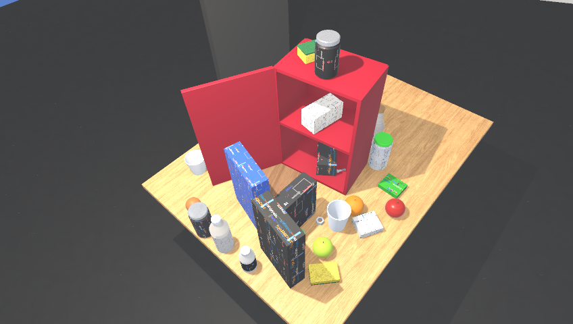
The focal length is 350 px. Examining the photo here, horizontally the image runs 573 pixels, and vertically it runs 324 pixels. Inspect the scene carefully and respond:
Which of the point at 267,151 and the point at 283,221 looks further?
the point at 267,151

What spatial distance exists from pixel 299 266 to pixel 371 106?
534 mm

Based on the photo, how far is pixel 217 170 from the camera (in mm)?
1326

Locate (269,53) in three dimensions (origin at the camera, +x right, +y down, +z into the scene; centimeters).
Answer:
(-13.5, -85.0, 277.3)

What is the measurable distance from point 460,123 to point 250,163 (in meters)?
1.01

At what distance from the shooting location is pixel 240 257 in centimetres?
109.7

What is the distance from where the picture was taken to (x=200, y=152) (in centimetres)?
140.5

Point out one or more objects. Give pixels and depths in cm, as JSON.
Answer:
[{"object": "bottle", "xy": [221, 234], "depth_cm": 110.7}, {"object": "box", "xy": [280, 238], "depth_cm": 91.0}]

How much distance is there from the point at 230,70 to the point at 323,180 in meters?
1.49

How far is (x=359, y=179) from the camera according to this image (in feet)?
4.52

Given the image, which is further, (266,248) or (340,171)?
(340,171)

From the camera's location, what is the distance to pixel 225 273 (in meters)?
1.93

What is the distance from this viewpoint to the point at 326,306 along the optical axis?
1081 millimetres

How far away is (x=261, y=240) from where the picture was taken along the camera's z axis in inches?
44.87

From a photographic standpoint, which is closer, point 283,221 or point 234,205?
point 283,221

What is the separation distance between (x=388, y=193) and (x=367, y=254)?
0.27 m

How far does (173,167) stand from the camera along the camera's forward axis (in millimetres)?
1453

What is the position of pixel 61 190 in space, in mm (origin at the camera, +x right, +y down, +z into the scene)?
(-1478, 184, 2325)
